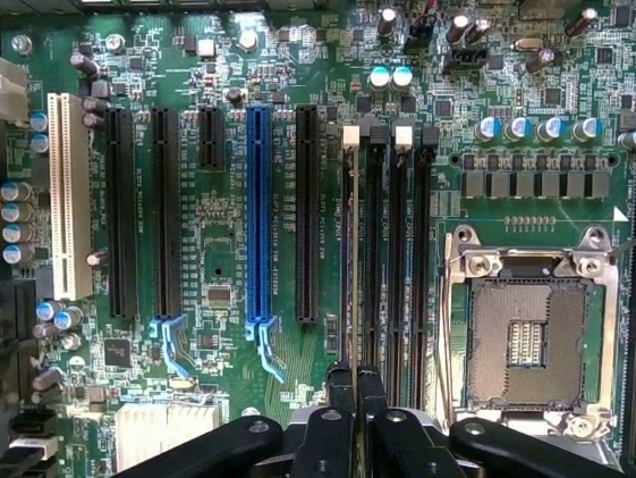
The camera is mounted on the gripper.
1. From this vantage point, how far off is the open processor socket (cm)? Round it. If something is missing from the image, reply "unknown".
19 centimetres
2. What distance separates the spot at pixel (66, 166) from the camera (cm)? Round it.
18 centimetres
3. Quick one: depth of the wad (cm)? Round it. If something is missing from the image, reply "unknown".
unknown
